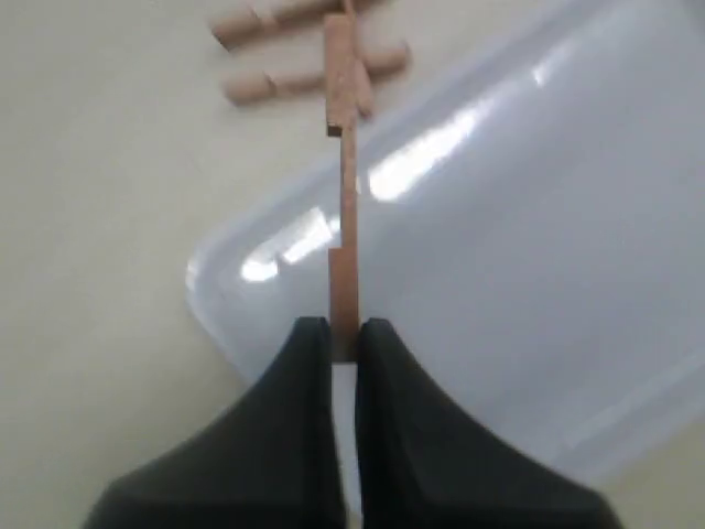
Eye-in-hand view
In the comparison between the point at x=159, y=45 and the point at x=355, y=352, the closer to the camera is the point at x=355, y=352.
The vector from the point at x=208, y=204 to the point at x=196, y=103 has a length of 45 millimeters.
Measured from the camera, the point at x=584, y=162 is 232 millimeters away.
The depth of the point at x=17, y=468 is 252 millimeters.
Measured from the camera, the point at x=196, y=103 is 243 millimeters away.
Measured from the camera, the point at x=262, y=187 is 241 millimeters away.
